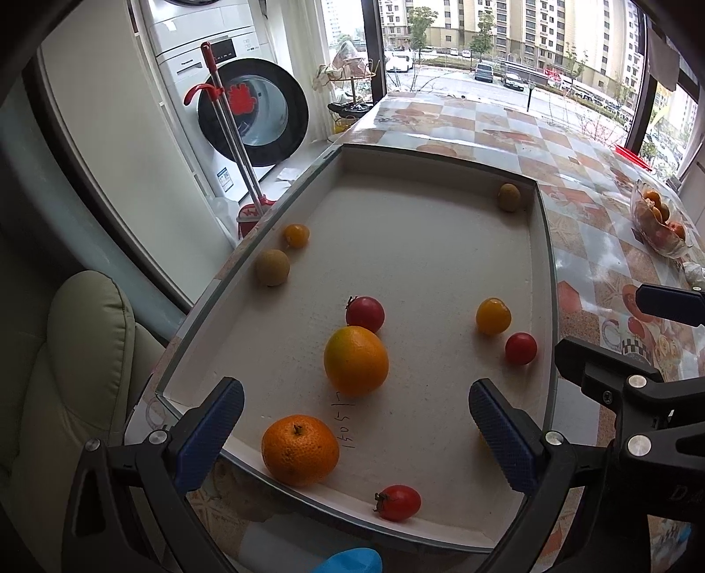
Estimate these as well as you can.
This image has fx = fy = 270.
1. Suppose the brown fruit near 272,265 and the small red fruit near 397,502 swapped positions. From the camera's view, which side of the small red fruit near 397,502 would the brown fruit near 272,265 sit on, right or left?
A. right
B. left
A
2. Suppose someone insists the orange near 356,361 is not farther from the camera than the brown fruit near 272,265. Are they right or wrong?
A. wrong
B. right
B
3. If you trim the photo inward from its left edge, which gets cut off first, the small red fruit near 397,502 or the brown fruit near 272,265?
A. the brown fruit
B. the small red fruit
A
